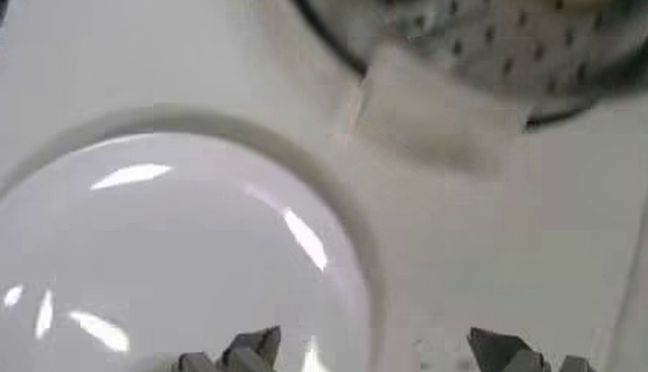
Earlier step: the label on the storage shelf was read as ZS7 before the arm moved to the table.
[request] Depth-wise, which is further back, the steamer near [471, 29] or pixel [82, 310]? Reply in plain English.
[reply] Pixel [82, 310], it's more distant.
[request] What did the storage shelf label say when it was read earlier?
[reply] It said ZS7.
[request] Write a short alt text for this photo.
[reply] A shiny white plate and part of a perforated metal container on a pale surface, seen from above a gripper.
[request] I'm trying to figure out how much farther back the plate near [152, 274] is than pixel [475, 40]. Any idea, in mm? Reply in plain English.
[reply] 98 mm.
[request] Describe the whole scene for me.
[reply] A glossy white plate with bright reflections lies on a pale surface at the left. At the upper right is part of a round, perforated metal container with a dark rim, with a blurry pale shape at its edge. Dark gripper fingers show along the bottom.
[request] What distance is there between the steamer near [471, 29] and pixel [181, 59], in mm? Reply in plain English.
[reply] 238 mm or so.
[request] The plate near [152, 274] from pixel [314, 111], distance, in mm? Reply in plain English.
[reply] The distance is about 191 mm.
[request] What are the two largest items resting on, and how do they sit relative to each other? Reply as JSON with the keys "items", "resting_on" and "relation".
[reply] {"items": ["white plate", "perforated metal container"], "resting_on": "pale surface", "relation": "next to each other"}
